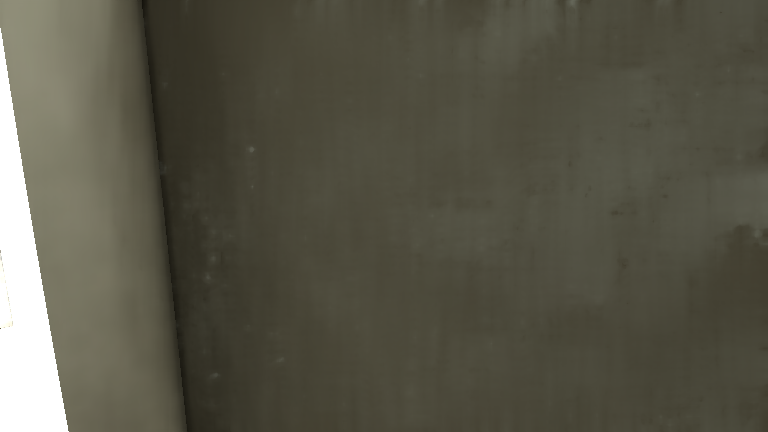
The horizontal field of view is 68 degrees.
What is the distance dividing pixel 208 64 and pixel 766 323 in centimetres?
53.4

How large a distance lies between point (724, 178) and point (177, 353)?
0.831m

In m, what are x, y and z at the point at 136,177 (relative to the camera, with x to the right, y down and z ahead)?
(-0.345, -0.054, 0.789)

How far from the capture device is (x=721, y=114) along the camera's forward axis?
18.7 cm

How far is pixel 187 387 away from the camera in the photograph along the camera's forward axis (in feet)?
2.795

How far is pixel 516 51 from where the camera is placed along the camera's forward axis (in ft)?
0.831

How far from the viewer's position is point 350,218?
1.286ft

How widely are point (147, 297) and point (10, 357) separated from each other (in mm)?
1650

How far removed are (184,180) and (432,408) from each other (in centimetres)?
48.9

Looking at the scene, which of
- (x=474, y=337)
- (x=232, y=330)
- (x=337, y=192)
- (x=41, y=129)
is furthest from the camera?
(x=41, y=129)

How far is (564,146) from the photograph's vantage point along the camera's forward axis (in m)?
0.239

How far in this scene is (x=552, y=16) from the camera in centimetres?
23.5

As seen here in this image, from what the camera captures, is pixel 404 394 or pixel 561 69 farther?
pixel 404 394

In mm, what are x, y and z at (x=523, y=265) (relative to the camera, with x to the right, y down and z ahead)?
(66, 23, 268)

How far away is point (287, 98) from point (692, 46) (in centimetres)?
31.3

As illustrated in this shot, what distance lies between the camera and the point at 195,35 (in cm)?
60.1

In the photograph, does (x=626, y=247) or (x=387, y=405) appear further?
(x=387, y=405)

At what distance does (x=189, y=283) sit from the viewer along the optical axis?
76.0 centimetres

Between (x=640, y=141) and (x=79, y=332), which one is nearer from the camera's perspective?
(x=640, y=141)

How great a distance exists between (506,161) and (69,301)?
70.9 centimetres

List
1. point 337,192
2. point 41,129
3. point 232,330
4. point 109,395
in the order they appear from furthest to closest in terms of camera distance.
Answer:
1. point 109,395
2. point 41,129
3. point 232,330
4. point 337,192

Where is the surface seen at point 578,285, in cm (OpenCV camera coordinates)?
(8.4, 3.0, 24.4)

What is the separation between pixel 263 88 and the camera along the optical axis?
0.479 meters
